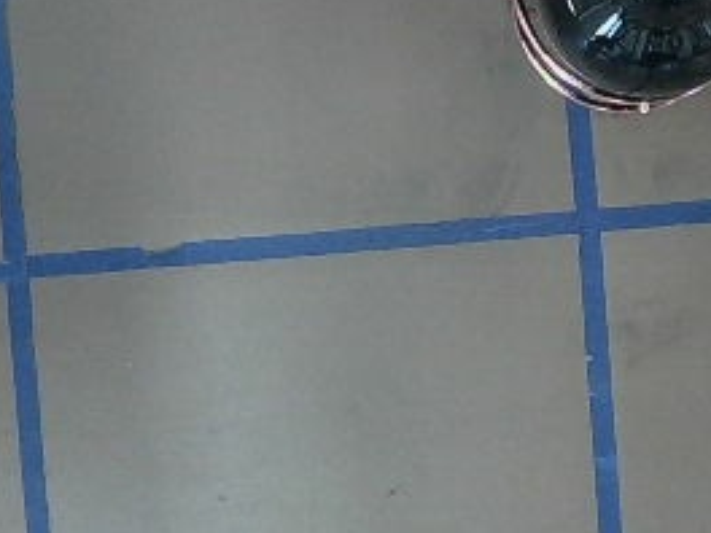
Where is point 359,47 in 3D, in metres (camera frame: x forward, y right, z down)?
(0.533, 0.002, -0.094)

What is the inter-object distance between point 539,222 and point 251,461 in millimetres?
161

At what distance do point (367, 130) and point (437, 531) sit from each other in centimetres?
17.5

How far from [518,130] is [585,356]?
101 millimetres

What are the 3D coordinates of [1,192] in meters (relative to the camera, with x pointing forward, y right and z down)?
(0.561, -0.149, -0.032)

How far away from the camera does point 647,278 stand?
20.55 inches

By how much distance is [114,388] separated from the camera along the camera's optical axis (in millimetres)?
561

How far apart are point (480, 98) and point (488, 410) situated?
0.134 m

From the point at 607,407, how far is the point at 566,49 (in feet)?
0.689

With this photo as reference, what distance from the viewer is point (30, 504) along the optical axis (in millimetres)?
570

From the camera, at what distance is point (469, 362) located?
1.761 ft

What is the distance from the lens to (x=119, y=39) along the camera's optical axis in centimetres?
54.8

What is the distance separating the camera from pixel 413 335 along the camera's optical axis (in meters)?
0.539

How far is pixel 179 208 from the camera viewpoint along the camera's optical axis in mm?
550

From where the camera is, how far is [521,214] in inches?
20.80

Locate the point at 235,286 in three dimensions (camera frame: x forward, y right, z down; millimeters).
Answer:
(549, -50, 8)

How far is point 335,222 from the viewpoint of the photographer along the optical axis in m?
0.541

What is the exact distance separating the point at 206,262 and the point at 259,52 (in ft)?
0.304
